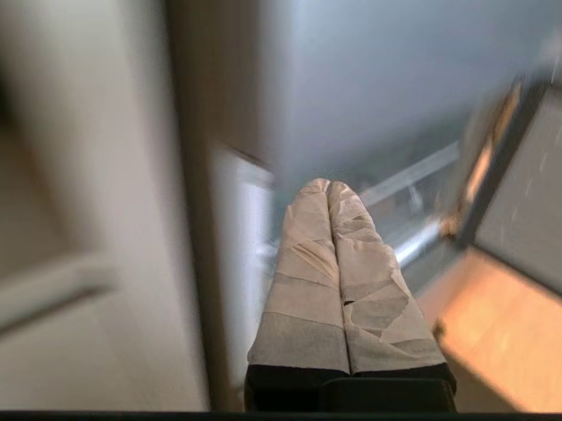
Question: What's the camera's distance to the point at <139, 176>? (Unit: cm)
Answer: 28.5

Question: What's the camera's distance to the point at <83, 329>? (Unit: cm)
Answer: 32.1

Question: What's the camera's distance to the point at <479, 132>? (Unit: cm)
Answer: 65.7

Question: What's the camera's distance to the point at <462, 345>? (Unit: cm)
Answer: 155.2

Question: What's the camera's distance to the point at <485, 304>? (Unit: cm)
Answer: 169.6

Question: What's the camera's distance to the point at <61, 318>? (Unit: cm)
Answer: 30.3

